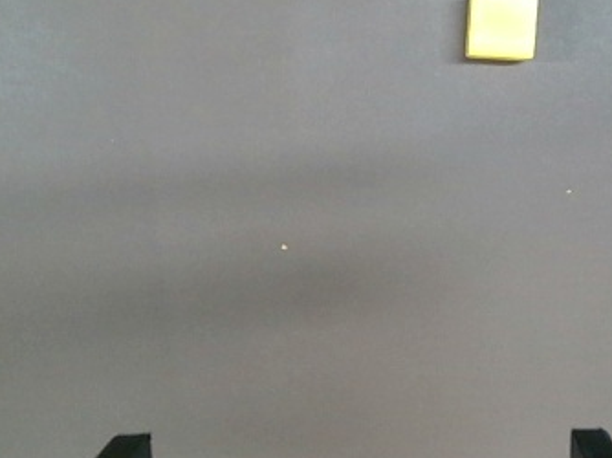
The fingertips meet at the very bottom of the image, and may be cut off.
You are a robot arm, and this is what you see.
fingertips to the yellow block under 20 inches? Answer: yes
